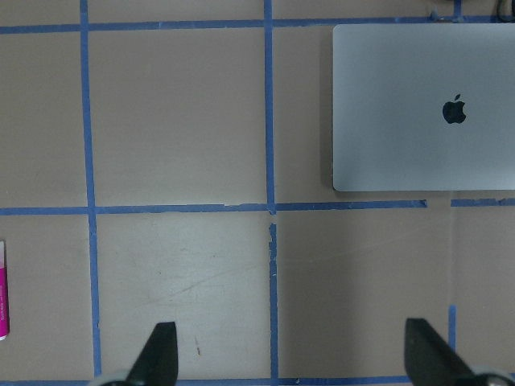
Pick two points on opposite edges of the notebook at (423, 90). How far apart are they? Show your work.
Real span ~ 21.2 cm
Edges: (423, 23), (423, 190)
Span in pixels = 190 - 23 = 167 px
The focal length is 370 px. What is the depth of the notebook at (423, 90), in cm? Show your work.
Depth = focal length * real span / span in pixels = 370 * 21.2 / 167 = 47.0 cm
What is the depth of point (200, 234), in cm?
50.1
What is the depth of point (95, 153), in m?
0.496
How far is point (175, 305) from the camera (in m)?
0.506
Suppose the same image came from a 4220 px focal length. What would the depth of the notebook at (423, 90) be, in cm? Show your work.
Depth = focal length * real span / span in pixels = 4220 * 21.2 / 167 = 535.7 cm
